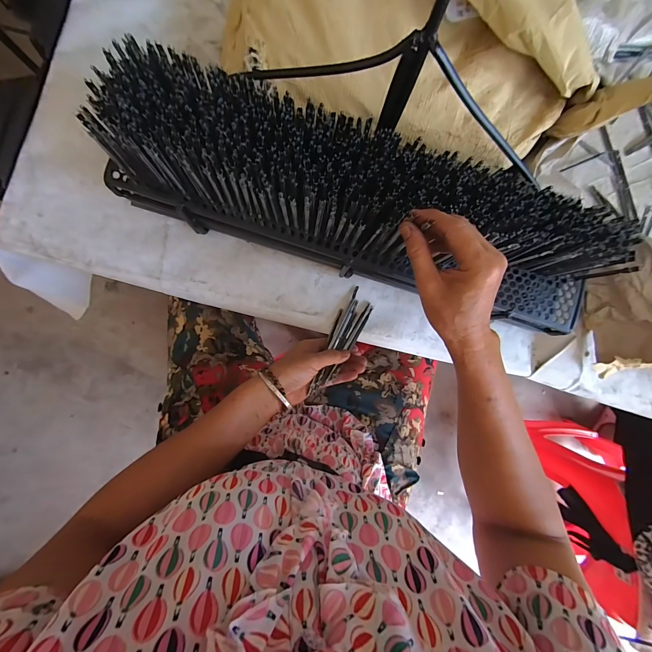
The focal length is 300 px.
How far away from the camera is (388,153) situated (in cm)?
29.9

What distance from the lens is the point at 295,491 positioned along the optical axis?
27.2cm

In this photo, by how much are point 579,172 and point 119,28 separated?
760mm

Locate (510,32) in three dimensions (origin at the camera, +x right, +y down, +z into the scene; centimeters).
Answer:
(19.6, -31.1, 30.9)

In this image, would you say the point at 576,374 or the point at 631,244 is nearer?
the point at 631,244

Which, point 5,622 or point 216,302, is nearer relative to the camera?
point 5,622

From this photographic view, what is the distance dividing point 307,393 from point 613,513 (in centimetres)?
77.1

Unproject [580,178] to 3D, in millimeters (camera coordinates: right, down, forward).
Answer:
(435, -251, 501)

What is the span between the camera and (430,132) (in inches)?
14.45

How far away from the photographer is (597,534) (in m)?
0.694

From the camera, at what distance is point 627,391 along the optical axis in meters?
0.480

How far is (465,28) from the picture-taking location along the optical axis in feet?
1.166

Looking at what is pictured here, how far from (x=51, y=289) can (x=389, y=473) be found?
643 millimetres

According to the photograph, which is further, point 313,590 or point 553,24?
point 553,24

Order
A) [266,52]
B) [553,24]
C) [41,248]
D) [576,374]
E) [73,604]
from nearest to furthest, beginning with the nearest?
[73,604] < [553,24] < [266,52] < [41,248] < [576,374]

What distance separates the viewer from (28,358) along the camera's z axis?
0.970m

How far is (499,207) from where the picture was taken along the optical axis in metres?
0.306

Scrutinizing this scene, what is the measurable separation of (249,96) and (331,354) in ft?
0.964

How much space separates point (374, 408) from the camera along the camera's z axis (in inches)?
19.47

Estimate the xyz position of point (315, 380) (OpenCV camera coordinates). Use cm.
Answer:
(-1.4, 7.3, 40.4)

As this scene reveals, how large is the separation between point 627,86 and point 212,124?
451 millimetres

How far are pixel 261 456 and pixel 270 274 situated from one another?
242 millimetres

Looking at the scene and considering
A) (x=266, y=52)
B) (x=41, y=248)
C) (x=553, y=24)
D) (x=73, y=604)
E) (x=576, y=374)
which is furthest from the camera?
(x=576, y=374)
